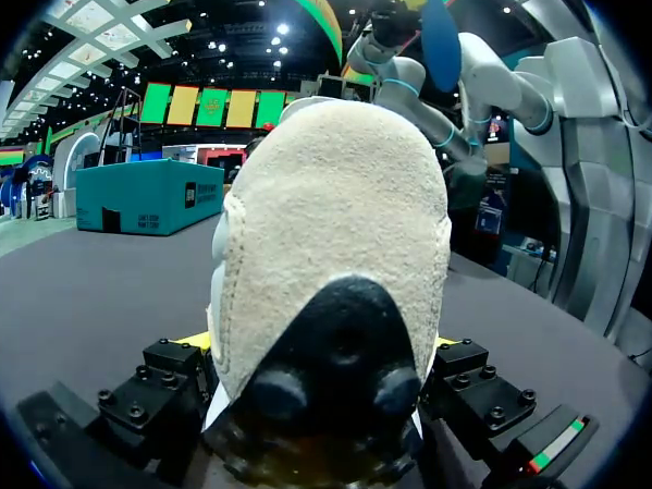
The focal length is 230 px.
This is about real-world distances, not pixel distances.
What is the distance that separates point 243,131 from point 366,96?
126.02 inches

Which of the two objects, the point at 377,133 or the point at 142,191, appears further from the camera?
the point at 142,191

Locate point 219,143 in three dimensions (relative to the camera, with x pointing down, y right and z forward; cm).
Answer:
(-217.4, -227.5, 421.7)

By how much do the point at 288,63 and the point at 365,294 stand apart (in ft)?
17.78

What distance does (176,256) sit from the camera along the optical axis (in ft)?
0.87

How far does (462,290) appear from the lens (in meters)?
0.26

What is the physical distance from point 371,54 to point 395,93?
0.377 feet

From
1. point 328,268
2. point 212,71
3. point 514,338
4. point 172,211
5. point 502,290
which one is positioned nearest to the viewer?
point 328,268

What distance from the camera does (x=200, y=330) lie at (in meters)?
0.14

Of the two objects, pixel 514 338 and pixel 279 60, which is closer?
pixel 514 338

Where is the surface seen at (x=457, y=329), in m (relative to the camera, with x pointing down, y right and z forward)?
(0.073, 0.115, 0.167)

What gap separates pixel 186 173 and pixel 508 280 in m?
0.65

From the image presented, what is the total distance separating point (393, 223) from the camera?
0.06 metres

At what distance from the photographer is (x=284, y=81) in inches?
155.85

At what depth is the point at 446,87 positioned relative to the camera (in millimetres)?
279

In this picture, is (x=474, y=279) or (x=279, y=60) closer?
(x=474, y=279)

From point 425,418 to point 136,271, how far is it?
29.0 centimetres

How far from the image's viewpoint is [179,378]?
53 millimetres

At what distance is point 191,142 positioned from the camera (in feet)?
13.39

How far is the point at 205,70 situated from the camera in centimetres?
350.5

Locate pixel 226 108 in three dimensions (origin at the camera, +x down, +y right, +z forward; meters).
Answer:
(-2.966, -2.143, 4.041)

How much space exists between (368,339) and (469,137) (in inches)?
24.35

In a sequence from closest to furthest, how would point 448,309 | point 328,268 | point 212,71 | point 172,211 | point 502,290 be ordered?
1. point 328,268
2. point 448,309
3. point 502,290
4. point 172,211
5. point 212,71
